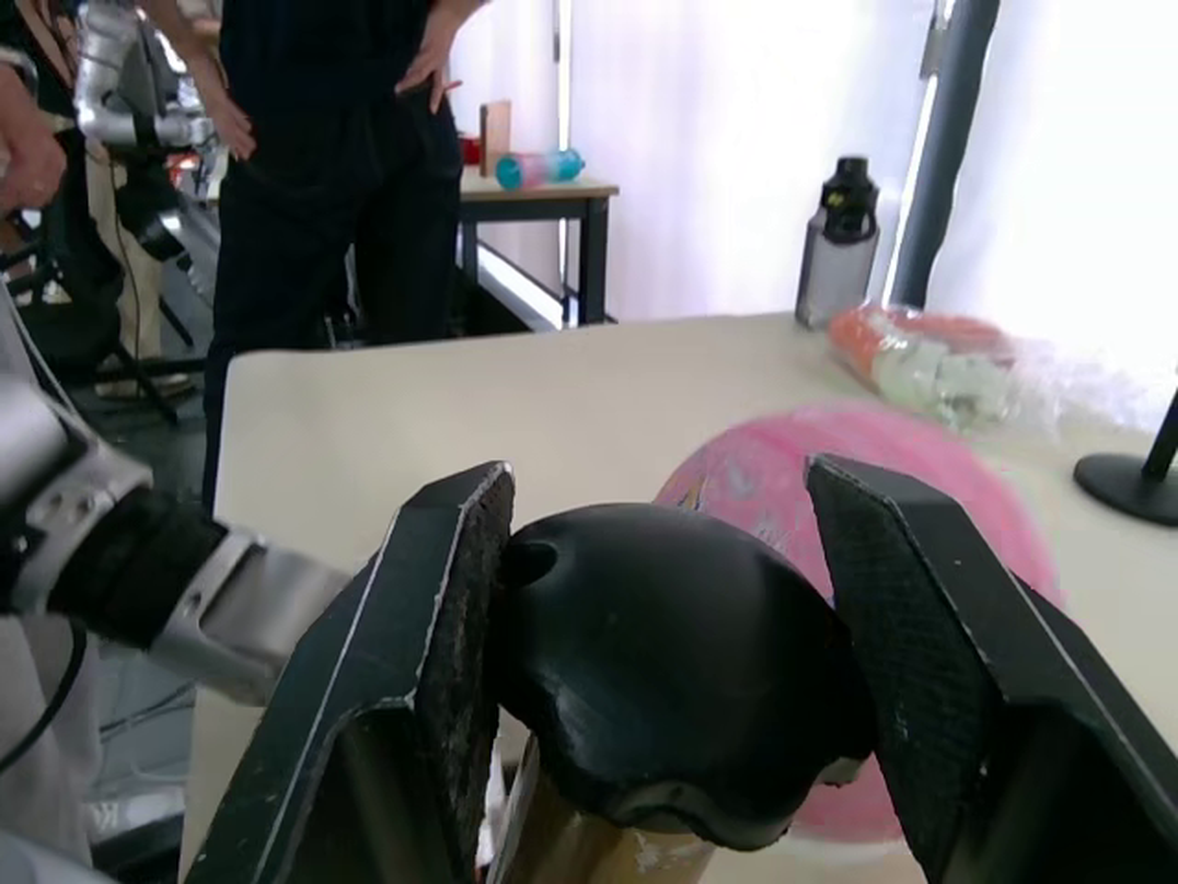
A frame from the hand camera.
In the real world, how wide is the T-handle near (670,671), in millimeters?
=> 41 mm.
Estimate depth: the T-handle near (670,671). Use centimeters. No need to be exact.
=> 7 cm.
